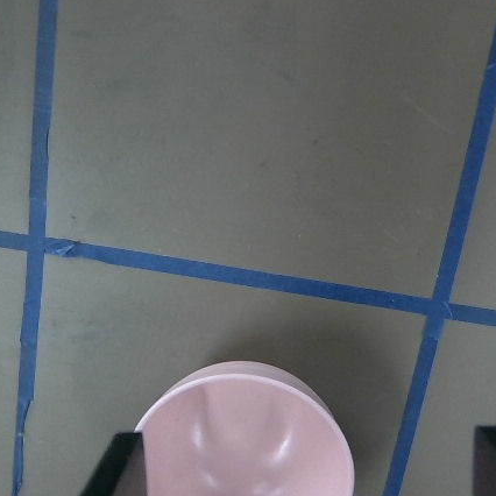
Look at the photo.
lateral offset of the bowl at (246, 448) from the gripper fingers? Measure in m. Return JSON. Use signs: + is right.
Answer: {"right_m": -0.025}
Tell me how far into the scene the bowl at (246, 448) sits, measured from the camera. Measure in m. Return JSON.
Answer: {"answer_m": 0.333}
